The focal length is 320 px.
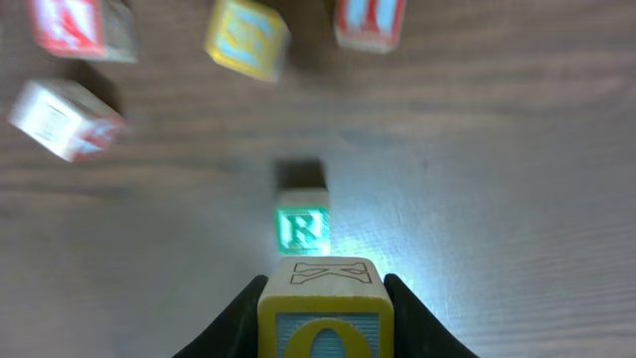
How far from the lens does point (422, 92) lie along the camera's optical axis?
190 millimetres

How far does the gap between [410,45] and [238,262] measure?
177 mm

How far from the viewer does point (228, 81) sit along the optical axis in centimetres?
19.1

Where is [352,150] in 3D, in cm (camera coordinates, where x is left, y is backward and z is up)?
(-2.0, -20.1, 1.8)

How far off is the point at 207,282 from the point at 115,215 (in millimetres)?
77

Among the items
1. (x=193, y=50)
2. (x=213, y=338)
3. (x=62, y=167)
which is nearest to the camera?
(x=213, y=338)

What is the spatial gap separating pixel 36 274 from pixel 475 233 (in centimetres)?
31.0

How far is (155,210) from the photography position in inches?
8.46

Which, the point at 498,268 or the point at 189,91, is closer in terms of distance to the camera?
the point at 189,91

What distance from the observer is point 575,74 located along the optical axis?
185 mm

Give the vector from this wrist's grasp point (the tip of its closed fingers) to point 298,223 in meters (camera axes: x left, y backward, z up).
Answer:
(0.011, -0.087, 0.009)

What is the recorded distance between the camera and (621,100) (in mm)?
188

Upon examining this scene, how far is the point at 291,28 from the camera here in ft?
0.600

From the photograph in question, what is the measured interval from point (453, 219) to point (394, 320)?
6.24 inches

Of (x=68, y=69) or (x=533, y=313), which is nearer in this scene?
(x=68, y=69)

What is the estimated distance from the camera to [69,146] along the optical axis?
17.4 cm

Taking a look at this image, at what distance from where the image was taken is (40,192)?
0.214m

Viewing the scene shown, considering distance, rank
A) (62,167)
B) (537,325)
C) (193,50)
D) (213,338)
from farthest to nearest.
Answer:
(537,325)
(62,167)
(193,50)
(213,338)

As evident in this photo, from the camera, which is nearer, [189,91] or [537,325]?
[189,91]

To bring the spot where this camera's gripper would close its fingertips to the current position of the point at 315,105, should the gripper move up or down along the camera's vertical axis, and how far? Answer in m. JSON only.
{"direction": "up", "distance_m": 0.078}

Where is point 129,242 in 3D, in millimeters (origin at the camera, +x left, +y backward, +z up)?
(132, -222, -43)

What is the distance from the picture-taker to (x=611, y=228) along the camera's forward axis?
0.687 feet

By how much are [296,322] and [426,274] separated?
6.83 inches

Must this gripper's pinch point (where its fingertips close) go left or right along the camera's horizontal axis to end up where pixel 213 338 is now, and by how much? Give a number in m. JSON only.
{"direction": "left", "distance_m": 0.020}

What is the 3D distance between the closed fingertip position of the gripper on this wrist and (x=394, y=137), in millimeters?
127

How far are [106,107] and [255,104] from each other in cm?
8.9

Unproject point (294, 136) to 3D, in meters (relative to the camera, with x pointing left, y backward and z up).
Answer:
(0.016, -0.199, 0.026)
